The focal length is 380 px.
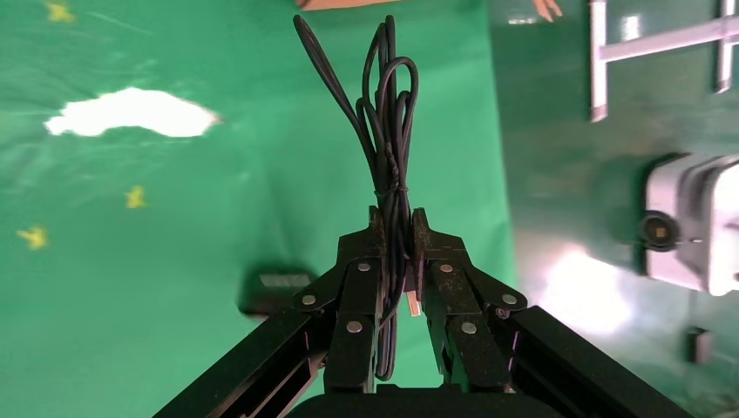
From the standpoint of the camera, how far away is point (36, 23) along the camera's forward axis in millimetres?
236

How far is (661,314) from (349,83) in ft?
2.143

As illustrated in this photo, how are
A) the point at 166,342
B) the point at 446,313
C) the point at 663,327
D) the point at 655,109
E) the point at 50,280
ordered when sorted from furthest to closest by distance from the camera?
the point at 663,327, the point at 655,109, the point at 166,342, the point at 50,280, the point at 446,313

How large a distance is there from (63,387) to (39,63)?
22.6 centimetres

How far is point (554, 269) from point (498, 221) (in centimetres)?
12.7

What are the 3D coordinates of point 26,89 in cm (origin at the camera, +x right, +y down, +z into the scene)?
(-21.9, -7.9, 23.9)

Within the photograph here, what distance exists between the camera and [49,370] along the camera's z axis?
0.269m

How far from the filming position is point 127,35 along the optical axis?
0.257m

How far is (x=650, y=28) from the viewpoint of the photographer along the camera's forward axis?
49.6cm

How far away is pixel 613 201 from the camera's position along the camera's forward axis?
52.1cm

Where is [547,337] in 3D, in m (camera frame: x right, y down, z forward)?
(0.040, 0.028, 0.087)

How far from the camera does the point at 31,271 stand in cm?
25.5

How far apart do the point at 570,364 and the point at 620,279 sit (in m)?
0.585

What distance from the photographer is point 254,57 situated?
29.3 centimetres

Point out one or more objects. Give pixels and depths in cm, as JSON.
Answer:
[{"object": "dark mouse", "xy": [279, 291], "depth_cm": 33.3}]

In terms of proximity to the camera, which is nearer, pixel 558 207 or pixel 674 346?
pixel 558 207

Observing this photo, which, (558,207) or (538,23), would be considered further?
(558,207)

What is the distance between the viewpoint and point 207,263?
0.997ft
